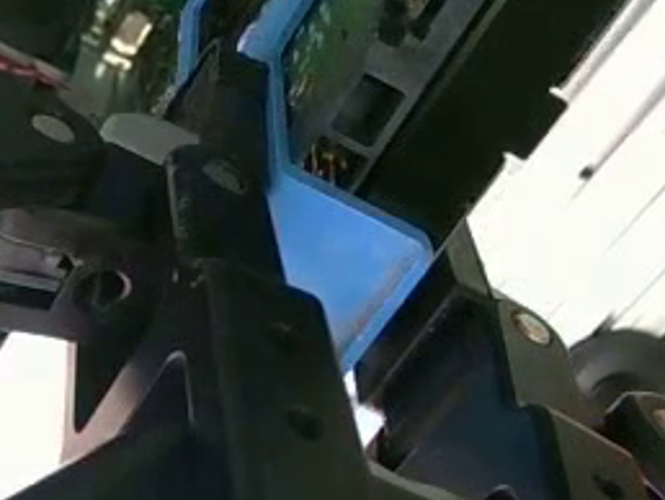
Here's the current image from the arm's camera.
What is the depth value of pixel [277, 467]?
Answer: 7.7 centimetres.
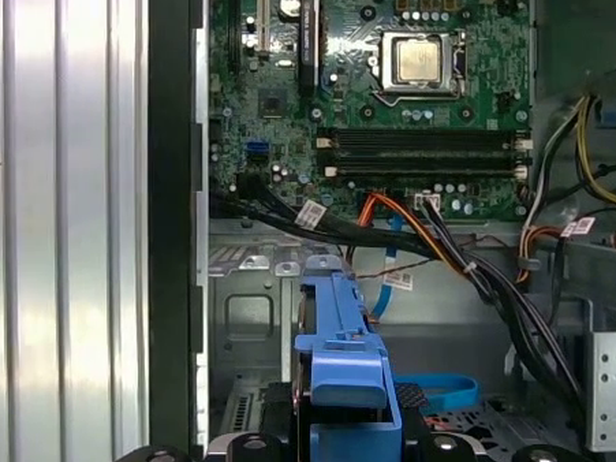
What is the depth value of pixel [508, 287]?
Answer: 35.1 centimetres.
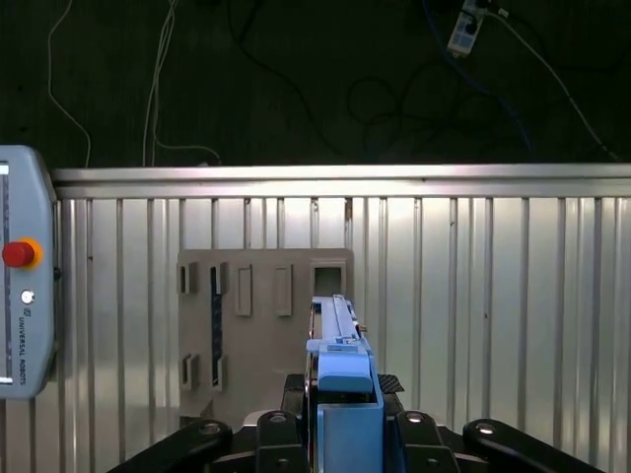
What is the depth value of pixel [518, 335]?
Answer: 44.3 centimetres.
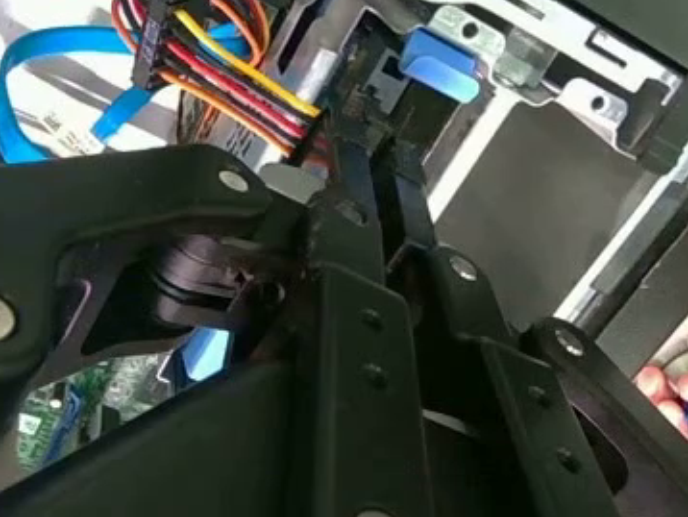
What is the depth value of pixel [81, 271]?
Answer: 9.2 centimetres.
